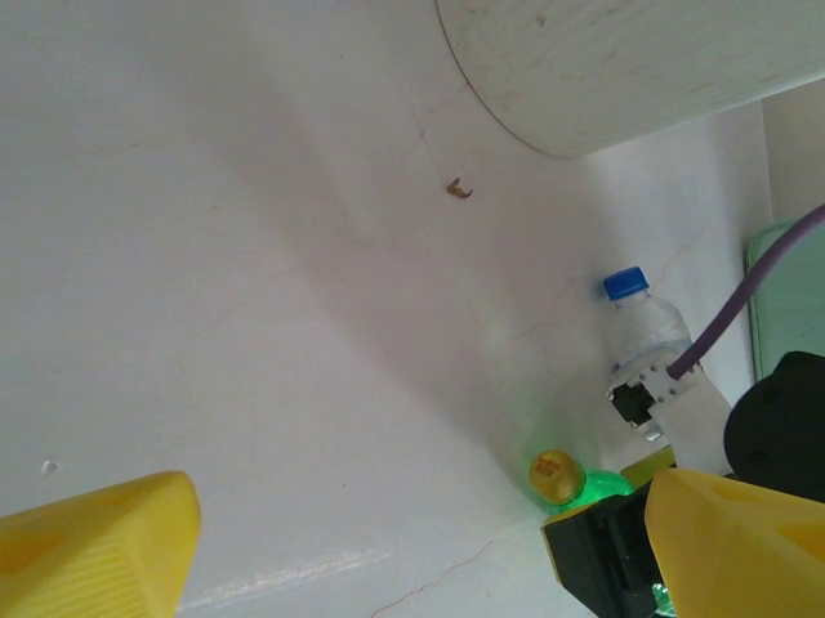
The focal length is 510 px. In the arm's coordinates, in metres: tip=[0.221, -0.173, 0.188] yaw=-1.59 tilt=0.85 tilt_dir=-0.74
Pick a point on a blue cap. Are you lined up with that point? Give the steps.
Blue cap: pixel (623, 283)
Spot straight below the gripper: (196, 432)
Error right in the image ≈ 0.297 m
Error up in the image ≈ 0.096 m
Image right, in the arm's axes = (cos(yaw), sin(yaw)) = (cos(-1.59), sin(-1.59)) = (-0.019, -1.000)
Image up, in the arm's axes = (-sin(yaw), cos(yaw)) = (1.000, -0.019)
Move = error right * image right + error up * image up = 0.297 * (-0.019, -1.000) + 0.096 * (1.000, -0.019) = (0.090, -0.299) m
Goal = tip + move = (0.221, -0.173) + (0.090, -0.299) = (0.311, -0.472) m
Distance to move = sqrt(0.090^2 + (-0.299)^2) = 0.312 m
Lined up (within 0.02 m)? 0.312 >= 0.02, so no
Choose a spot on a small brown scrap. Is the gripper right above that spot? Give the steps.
Small brown scrap: pixel (454, 189)
Spot straight below the gripper: (196, 432)
Error right in the image ≈ 0.151 m
Error up in the image ≈ 0.148 m
Image right, in the arm's axes = (cos(yaw), sin(yaw)) = (cos(-1.59), sin(-1.59)) = (-0.019, -1.000)
Image up, in the arm's axes = (-sin(yaw), cos(yaw)) = (1.000, -0.019)
Move = error right * image right + error up * image up = 0.151 * (-0.019, -1.000) + 0.148 * (1.000, -0.019) = (0.145, -0.154) m
Goal = tip + move = (0.221, -0.173) + (0.145, -0.154) = (0.366, -0.327) m
Distance to move = sqrt(0.145^2 + (-0.154)^2) = 0.212 m
Lined up (within 0.02 m)? 0.212 >= 0.02, so no
